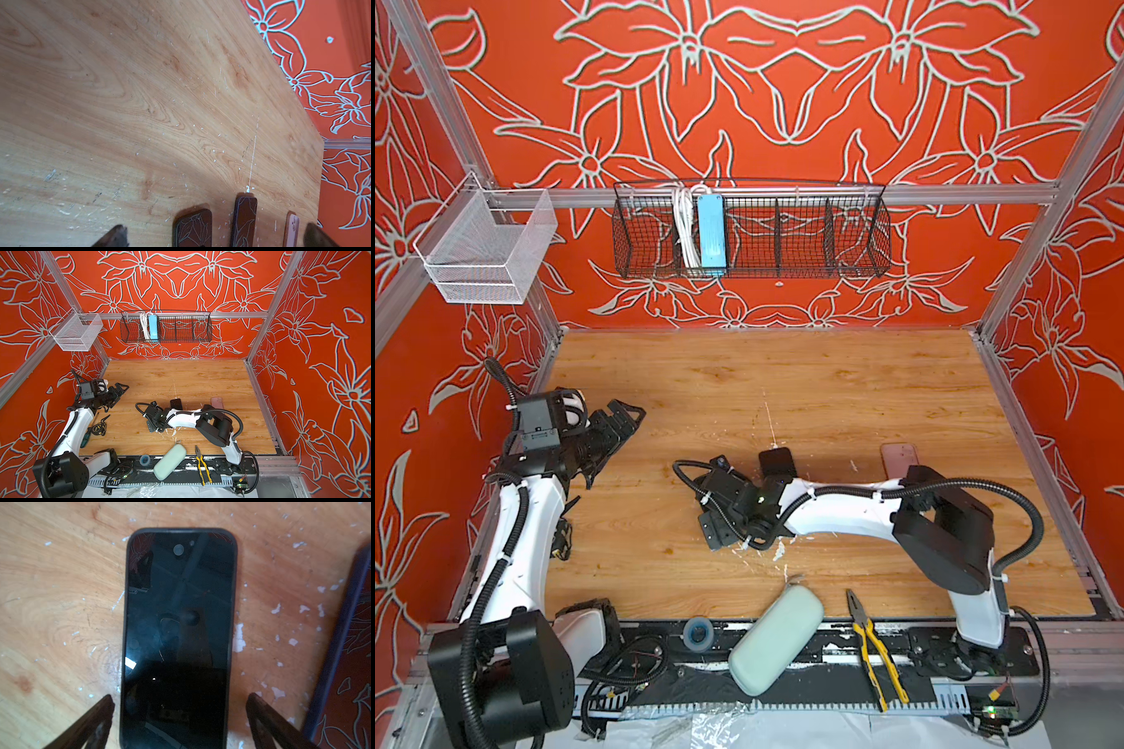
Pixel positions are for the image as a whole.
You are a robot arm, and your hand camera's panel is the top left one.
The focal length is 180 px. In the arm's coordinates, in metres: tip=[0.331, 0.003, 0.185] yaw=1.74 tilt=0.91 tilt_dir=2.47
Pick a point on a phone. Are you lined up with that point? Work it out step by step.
Phone: pixel (192, 237)
Going straight down, the gripper lands at: (111, 187)
Offset right in the picture: about 0.120 m
Offset up in the picture: about -0.088 m
Picture right, in the arm's axes = (cos(yaw), sin(yaw)) = (cos(1.74), sin(1.74)) = (-0.168, 0.986)
Picture up, in the arm's axes = (-sin(yaw), cos(yaw)) = (-0.986, -0.168)
Move = offset right * picture right + offset up * picture up = 0.120 * (-0.168, 0.986) + (-0.088) * (-0.986, -0.168) = (0.067, 0.133) m
Target = tip + move = (0.331, 0.003) + (0.067, 0.133) = (0.398, 0.136) m
Length of the move = sqrt(0.067^2 + 0.133^2) = 0.149 m
Lined up (within 0.02 m)? 0.149 >= 0.02, so no
